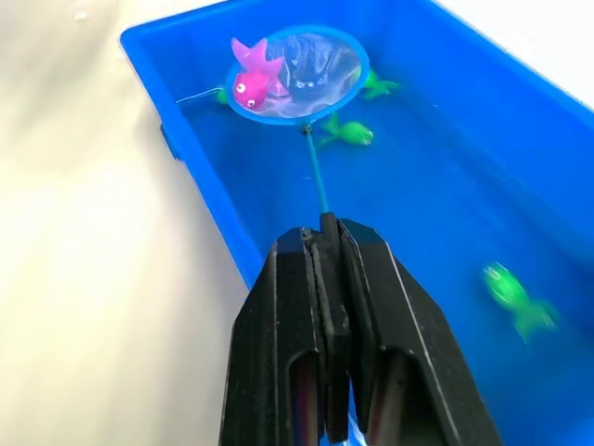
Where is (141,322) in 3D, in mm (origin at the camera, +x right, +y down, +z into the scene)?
(-90, 58, 213)

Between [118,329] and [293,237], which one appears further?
[118,329]

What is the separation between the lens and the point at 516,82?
0.206 m

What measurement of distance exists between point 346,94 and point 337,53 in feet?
0.072

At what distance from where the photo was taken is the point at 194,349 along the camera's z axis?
20.3 centimetres

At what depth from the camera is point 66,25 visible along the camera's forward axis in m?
0.409

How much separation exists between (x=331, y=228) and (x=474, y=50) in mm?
200

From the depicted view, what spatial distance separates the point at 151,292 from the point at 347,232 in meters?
0.179

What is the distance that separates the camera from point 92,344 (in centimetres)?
20.7

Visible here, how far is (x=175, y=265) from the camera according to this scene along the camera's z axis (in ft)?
0.760

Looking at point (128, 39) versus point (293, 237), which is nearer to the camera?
point (293, 237)

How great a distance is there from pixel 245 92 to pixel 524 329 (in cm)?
18.8

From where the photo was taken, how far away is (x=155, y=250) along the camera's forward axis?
0.238 m

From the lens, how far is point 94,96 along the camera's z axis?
334 millimetres

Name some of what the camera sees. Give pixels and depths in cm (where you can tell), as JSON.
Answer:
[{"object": "hoop", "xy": [310, 73]}, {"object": "pink fish", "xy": [256, 81], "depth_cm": 19.8}]

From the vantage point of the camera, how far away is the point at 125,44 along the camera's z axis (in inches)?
9.24

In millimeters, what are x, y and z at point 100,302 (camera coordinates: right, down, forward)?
(-119, 48, 221)
